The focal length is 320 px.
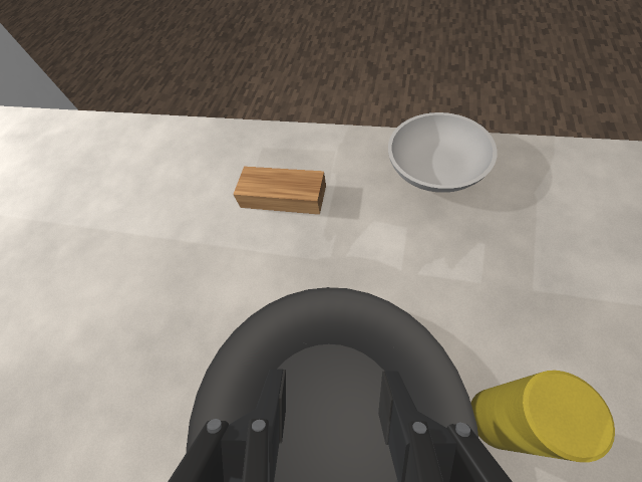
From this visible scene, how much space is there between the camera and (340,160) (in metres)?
0.286

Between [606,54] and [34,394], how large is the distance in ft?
6.682

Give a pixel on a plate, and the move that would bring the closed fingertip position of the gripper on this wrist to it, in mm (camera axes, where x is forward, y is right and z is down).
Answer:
(331,381), offset (48, 1, 16)

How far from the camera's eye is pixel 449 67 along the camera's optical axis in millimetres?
1449

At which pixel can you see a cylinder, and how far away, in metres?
(546,417), 0.115 metres

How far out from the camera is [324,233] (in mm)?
250

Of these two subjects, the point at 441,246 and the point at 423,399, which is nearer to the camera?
the point at 423,399

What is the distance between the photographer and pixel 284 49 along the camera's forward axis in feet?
5.485

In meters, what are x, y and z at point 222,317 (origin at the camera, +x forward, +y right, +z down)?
(0.225, -0.069, 0.054)

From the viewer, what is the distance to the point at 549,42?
1.459 m

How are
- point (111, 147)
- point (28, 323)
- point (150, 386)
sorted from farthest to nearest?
1. point (111, 147)
2. point (28, 323)
3. point (150, 386)

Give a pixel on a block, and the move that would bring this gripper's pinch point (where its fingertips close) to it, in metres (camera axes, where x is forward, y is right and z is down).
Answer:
[281, 190], offset (0.108, -0.037, -0.108)

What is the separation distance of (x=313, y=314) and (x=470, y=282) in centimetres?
10.9

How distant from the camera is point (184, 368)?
21.0 centimetres

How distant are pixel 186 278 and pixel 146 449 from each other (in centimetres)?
10.9

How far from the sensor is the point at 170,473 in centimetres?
18.2

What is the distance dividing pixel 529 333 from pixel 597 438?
93 mm

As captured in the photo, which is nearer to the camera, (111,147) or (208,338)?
(208,338)

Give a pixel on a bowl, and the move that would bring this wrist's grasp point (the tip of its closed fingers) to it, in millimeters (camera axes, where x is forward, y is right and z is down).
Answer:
(441, 152), offset (127, 97, -143)

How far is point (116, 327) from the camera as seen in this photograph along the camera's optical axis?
230 mm

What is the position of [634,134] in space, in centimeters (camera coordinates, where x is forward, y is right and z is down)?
(114.9, 112.0, -38.2)
